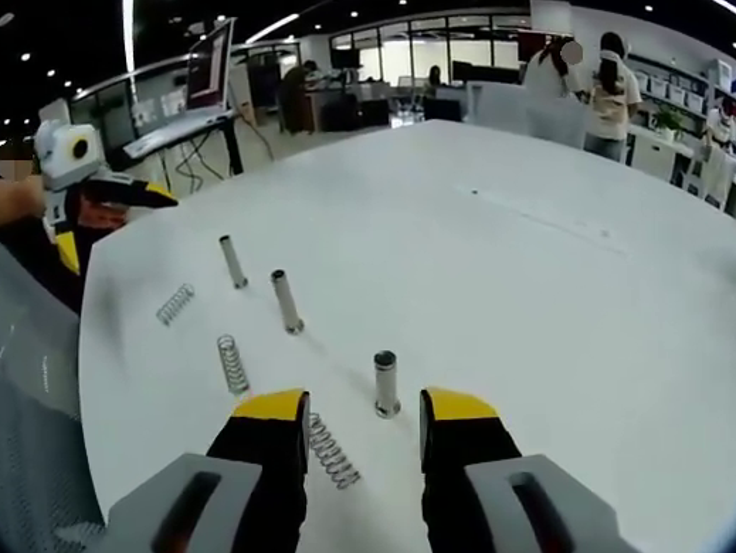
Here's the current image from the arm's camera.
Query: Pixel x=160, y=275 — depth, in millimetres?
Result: 323
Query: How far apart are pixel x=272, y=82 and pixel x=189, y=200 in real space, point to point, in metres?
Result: 5.538
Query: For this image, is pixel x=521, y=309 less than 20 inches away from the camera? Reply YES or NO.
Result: YES
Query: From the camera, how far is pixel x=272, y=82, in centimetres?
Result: 461.9
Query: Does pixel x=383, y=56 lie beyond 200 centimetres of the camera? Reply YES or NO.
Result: YES
